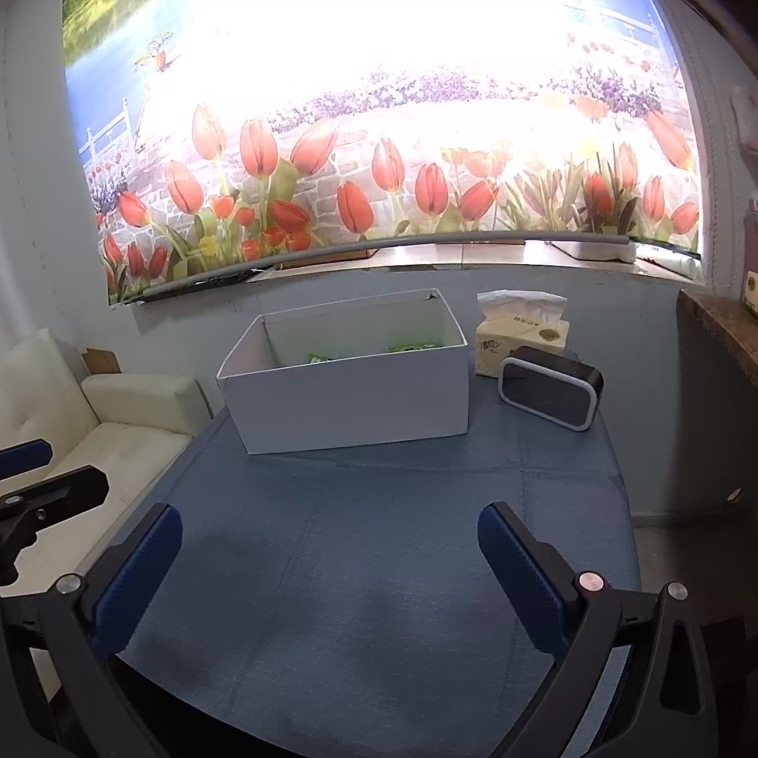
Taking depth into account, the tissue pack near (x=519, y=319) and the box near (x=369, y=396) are 26 cm apart.
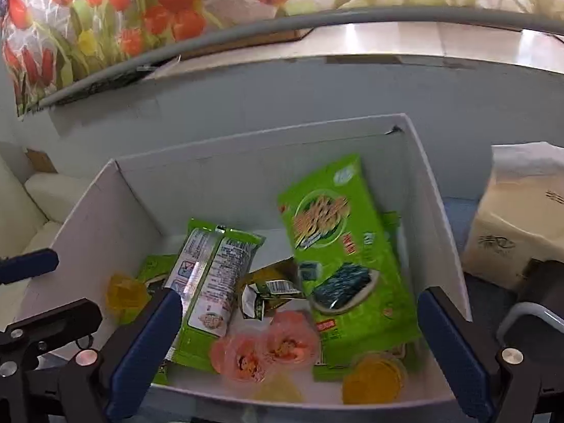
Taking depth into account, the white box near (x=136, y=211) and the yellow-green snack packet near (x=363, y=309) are 26 cm apart.
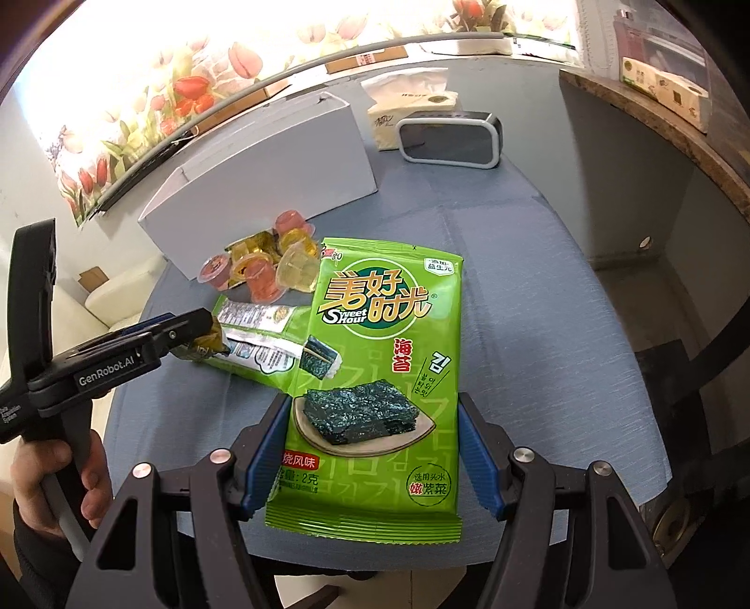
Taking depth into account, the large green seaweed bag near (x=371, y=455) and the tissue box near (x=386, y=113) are 44 cm apart.
